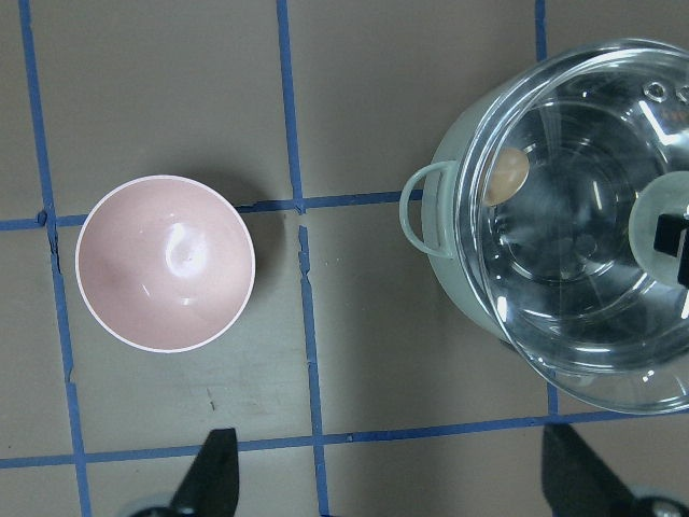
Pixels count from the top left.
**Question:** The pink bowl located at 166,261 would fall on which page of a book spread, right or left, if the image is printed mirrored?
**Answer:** Right

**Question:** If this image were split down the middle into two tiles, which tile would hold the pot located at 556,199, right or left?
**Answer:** Right

